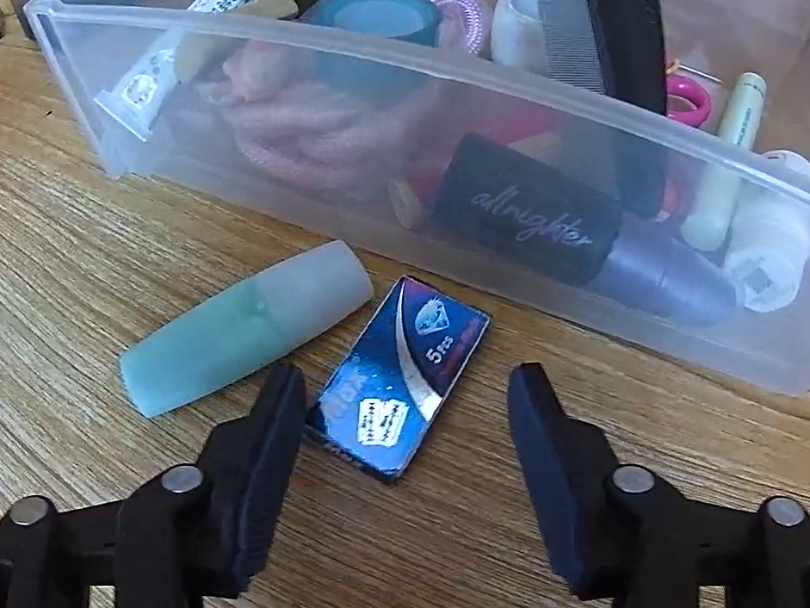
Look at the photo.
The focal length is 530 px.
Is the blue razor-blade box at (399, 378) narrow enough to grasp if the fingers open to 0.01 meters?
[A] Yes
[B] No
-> [B]
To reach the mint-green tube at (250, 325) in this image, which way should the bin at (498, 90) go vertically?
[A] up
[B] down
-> [B]
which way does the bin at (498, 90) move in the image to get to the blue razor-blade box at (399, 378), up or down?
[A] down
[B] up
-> [A]
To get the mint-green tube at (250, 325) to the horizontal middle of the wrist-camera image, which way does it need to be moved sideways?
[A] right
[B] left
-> [A]
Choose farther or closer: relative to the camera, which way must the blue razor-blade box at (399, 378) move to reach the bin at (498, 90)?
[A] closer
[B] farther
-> [A]
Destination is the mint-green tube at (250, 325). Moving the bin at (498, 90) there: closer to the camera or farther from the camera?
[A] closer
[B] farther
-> [B]
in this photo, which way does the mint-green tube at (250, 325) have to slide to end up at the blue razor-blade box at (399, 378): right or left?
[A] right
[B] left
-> [A]
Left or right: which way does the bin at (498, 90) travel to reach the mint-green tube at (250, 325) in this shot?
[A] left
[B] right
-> [A]
